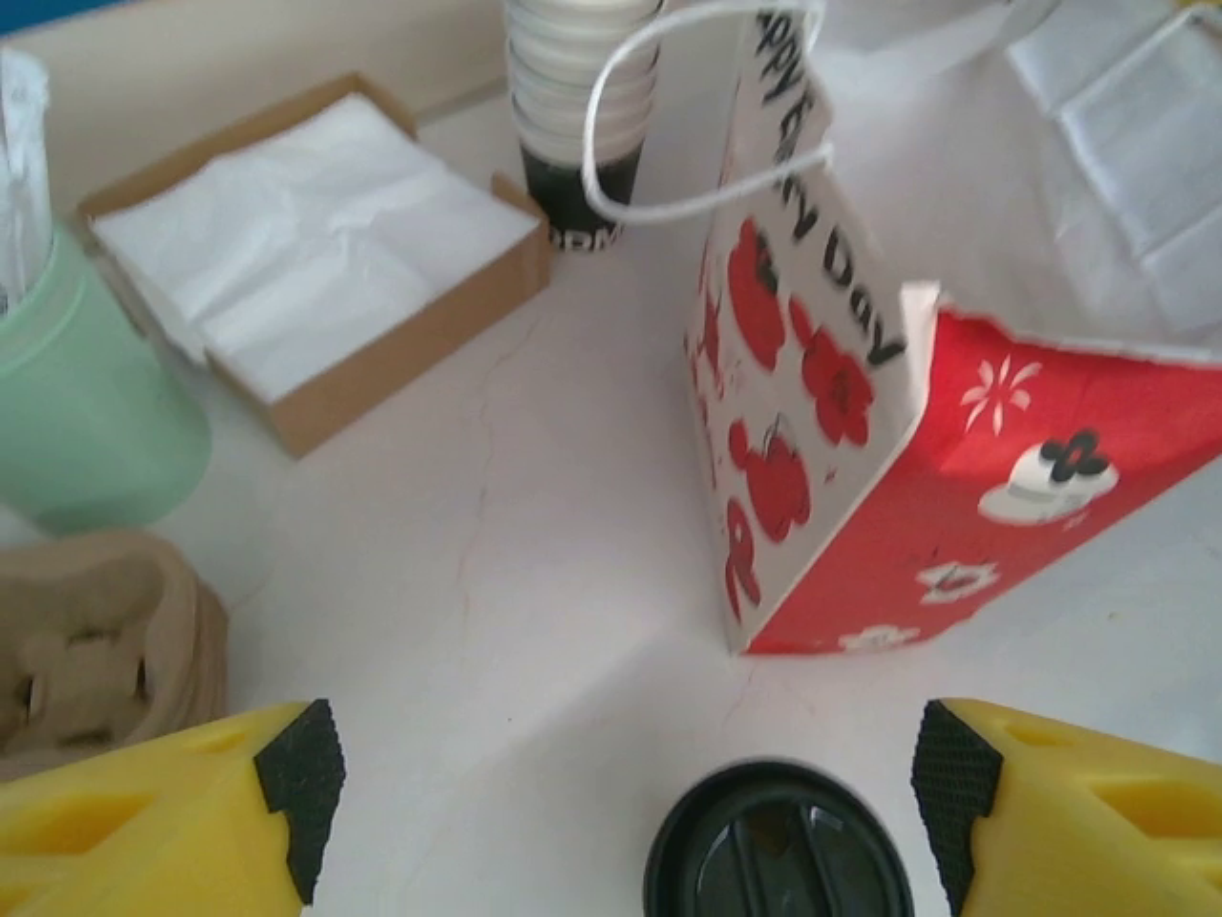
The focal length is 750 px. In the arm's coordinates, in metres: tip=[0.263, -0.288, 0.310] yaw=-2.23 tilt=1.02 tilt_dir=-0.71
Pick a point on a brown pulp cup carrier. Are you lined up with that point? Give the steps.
Brown pulp cup carrier: at (111, 629)
Going straight down, the gripper lands at: (575, 878)
Error right in the image ≈ -0.211 m
Error up in the image ≈ 0.093 m
Image right, in the arm's axes = (cos(yaw), sin(yaw)) = (cos(-2.23), sin(-2.23)) = (-0.612, -0.790)
Image up, in the arm's axes = (-sin(yaw), cos(yaw)) = (0.790, -0.612)
Move = error right × image right + error up × image up = -0.211 × (-0.612, -0.790) + 0.093 × (0.790, -0.612) = (0.203, 0.110) m
Target = tip + move = (0.263, -0.288) + (0.203, 0.110) = (0.466, -0.178) m
Distance to move = √(0.203² + 0.110²) = 0.231 m
Lined up (within 0.02 m)? 0.231 ≥ 0.02, so no
